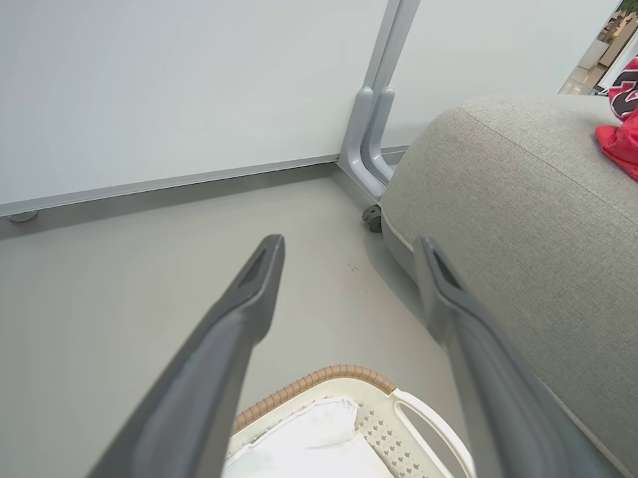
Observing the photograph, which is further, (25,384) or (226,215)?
(226,215)

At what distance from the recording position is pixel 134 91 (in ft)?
1.437

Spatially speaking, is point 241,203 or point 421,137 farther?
point 241,203

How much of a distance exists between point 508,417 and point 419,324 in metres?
0.539

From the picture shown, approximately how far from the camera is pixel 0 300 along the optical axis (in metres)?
0.437

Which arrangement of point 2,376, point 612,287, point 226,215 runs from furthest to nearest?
point 226,215, point 2,376, point 612,287

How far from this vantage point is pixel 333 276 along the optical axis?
0.592 metres

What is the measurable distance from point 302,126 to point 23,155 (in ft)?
1.401

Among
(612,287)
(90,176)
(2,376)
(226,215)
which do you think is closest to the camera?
(612,287)

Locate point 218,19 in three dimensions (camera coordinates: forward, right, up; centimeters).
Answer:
(42.7, -13.5, 29.6)

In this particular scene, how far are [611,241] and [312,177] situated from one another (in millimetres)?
594

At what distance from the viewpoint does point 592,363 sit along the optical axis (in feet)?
1.109

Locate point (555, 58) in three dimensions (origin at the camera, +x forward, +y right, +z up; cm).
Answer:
(97.4, 78.2, 59.9)

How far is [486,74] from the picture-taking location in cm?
83.9

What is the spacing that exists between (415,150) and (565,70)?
3.461 ft

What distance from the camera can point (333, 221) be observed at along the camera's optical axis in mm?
697

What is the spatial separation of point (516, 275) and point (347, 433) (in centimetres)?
27.3

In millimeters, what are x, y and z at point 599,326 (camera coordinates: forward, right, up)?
(325, 303, -96)

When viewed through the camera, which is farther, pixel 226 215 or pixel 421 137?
pixel 226 215

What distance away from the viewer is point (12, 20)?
325mm

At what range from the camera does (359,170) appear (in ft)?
2.391

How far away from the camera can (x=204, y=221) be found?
0.613m

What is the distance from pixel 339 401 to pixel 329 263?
29.7 centimetres
